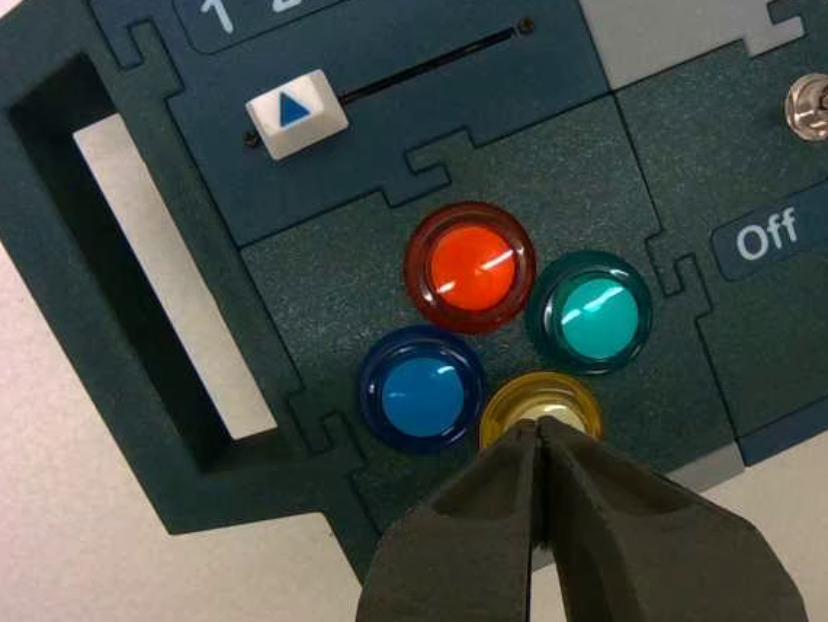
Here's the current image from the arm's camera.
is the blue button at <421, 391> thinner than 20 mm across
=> No
